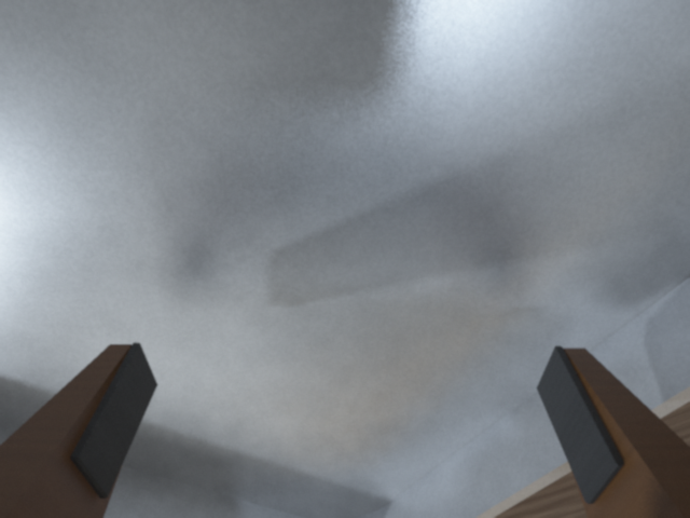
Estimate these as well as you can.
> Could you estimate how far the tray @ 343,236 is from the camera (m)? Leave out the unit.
0.094
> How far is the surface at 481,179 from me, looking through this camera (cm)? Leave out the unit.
8.6
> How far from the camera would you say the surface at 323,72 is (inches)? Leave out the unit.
2.9
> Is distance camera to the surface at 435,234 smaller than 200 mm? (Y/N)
Y
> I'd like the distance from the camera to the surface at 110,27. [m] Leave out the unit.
0.071
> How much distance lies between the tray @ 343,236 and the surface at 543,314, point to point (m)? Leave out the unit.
0.056
